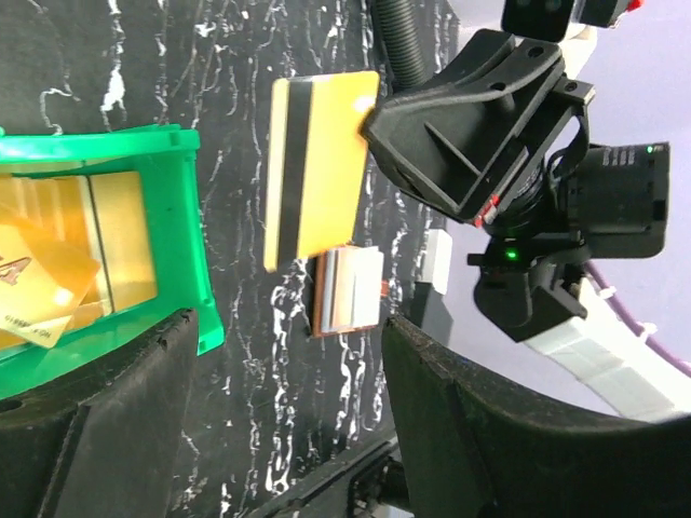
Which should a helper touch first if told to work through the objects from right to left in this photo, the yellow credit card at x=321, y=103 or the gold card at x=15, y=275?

The yellow credit card.

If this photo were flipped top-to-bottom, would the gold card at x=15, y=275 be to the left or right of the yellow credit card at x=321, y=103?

Left.

